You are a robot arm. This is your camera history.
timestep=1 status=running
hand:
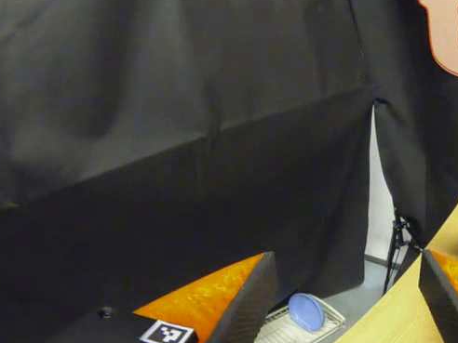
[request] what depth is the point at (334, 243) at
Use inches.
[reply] 42.3 inches.
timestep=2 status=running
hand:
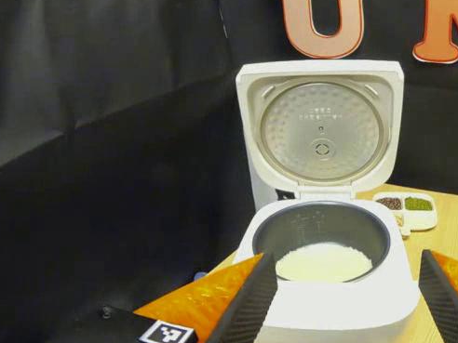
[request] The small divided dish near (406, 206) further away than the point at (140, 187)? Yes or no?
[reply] No.
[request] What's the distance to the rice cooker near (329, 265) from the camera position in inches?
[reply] 19.4 inches.
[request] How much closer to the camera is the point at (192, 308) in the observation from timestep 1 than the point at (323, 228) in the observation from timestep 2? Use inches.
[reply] 16.6 inches.
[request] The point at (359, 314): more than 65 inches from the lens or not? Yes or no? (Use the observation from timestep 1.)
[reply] No.
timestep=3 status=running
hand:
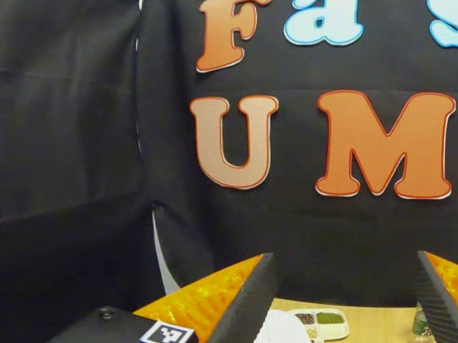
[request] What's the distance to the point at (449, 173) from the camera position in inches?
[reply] 22.3 inches.
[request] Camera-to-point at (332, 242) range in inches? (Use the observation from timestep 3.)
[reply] 30.6 inches.
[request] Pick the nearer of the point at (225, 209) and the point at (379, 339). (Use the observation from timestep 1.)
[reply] The point at (379, 339).
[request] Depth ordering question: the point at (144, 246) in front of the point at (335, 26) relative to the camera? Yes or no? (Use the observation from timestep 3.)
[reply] No.
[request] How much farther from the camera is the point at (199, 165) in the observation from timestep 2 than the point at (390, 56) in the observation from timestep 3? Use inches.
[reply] 16.7 inches.
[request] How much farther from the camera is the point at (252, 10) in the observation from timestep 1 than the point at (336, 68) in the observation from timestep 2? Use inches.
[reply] 9.2 inches.
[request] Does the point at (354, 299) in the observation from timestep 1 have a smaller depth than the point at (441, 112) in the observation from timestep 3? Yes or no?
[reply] No.
